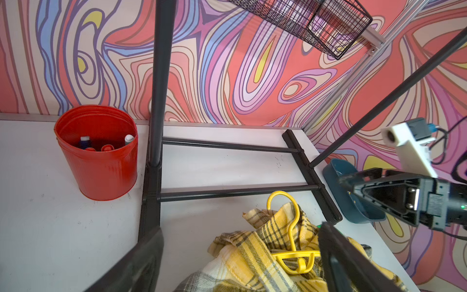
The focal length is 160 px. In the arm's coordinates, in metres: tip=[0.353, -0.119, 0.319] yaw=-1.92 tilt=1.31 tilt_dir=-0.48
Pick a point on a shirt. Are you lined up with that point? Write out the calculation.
Shirt: pixel (267, 253)
Going straight down, the gripper lands: below the picture
Offset right in the picture ≈ 0.084 m
Offset up in the picture ≈ 0.022 m
Picture right, in the arm's axes = (cos(yaw), sin(yaw)) = (cos(-1.92), sin(-1.92)) = (-0.342, -0.940)
Picture up, in the arm's axes = (-sin(yaw), cos(yaw)) = (0.940, -0.342)
Move = offset right × picture right + offset up × picture up = 0.084 × (-0.342, -0.940) + 0.022 × (0.940, -0.342) = (-0.008, -0.086) m
New position = tip + move = (0.353, -0.119) + (-0.008, -0.086) = (0.345, -0.205) m
Length of the move = √((-0.008)² + (-0.086)²) = 0.086 m
Lined up (within 0.02 m)? 0.086 ≥ 0.02, so no
